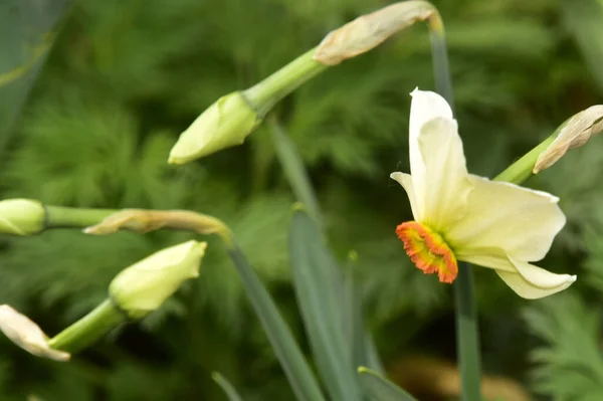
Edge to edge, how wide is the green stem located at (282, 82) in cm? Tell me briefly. Looks like 0.7 centimeters.
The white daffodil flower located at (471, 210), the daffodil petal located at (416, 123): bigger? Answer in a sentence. The white daffodil flower is physically larger.
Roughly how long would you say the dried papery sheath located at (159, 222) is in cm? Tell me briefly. Roughly 3.9 centimeters.
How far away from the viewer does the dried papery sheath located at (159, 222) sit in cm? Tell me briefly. Maybe 30.8 centimeters.
